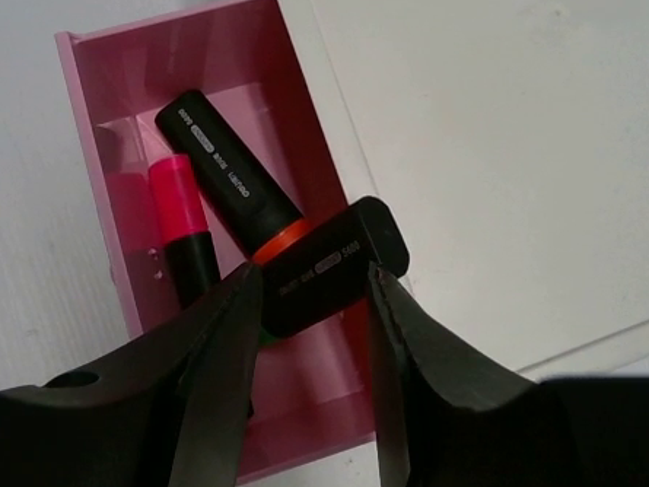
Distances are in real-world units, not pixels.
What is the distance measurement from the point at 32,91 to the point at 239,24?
0.635ft

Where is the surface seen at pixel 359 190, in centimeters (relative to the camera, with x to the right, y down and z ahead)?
(1.1, -1.6, 17.5)

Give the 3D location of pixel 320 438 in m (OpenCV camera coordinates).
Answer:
(-0.001, 0.063, 0.189)

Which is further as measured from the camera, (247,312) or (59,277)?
(59,277)

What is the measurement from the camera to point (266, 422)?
0.240 meters

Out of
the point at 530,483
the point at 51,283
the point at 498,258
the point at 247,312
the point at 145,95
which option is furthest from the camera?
the point at 51,283

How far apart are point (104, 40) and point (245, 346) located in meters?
0.122

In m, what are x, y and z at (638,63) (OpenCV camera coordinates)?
(0.105, -0.060, 0.185)

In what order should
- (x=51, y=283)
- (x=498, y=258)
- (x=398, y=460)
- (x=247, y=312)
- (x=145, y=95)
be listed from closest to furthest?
(x=398, y=460) < (x=247, y=312) < (x=498, y=258) < (x=145, y=95) < (x=51, y=283)

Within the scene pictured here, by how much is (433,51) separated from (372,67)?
21 millimetres

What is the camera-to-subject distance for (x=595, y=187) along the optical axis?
0.588 ft

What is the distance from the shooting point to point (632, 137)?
18.2cm

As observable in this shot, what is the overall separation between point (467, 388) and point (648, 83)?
160 millimetres

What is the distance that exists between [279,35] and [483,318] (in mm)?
129

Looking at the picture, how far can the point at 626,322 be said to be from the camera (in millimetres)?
175

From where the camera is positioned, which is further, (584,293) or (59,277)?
(59,277)

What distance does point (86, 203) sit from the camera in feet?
1.074

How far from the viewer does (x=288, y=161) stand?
25.2 cm

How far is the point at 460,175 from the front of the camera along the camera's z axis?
0.177 meters

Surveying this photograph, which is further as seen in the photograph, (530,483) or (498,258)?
(498,258)

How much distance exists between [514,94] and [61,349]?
0.269m

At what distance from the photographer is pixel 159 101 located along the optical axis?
9.53 inches

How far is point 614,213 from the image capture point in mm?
179
